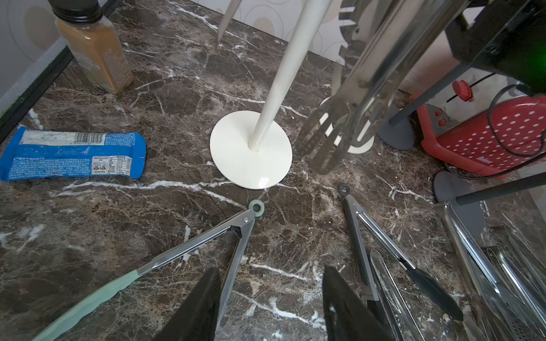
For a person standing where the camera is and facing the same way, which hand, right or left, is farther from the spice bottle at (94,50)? right
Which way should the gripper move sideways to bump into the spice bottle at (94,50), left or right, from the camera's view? left
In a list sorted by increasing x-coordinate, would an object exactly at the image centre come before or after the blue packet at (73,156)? after
